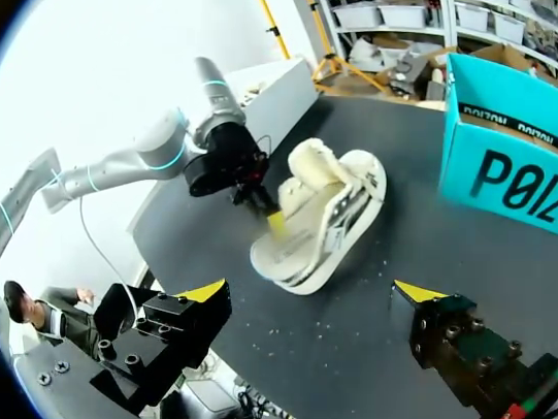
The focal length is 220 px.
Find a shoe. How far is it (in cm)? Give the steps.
Position in the image: (334, 183)
Endpoints: (278, 201), (360, 235)
Size in pixels = sqrt((360 - 278)^2 + (235 - 201)^2) = 89 px
Real size: about 13.0 cm
Depth = focal length * real size / size in pixels = 220 * 13.0 / 89 = 32.1 cm
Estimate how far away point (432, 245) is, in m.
0.29
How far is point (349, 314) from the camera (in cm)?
27.3
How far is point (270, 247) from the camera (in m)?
0.29
